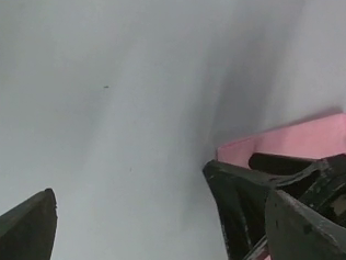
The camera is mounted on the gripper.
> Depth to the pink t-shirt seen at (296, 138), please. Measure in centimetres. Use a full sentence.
In camera coordinates, the pink t-shirt seen at (296, 138) has a depth of 36.8 cm.
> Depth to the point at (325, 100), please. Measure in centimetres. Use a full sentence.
In camera coordinates, the point at (325, 100) has a depth of 38.6 cm.
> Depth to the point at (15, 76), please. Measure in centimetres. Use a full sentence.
In camera coordinates, the point at (15, 76) has a depth of 23.2 cm.
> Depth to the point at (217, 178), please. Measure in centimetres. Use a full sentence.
In camera coordinates, the point at (217, 178) has a depth of 29.7 cm.
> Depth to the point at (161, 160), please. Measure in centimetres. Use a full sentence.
In camera coordinates, the point at (161, 160) has a depth of 29.4 cm.
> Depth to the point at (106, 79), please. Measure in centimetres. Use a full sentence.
In camera coordinates, the point at (106, 79) has a depth of 26.3 cm.
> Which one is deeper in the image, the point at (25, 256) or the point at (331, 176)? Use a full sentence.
Between the point at (331, 176) and the point at (25, 256), the more distant from the lens is the point at (331, 176).
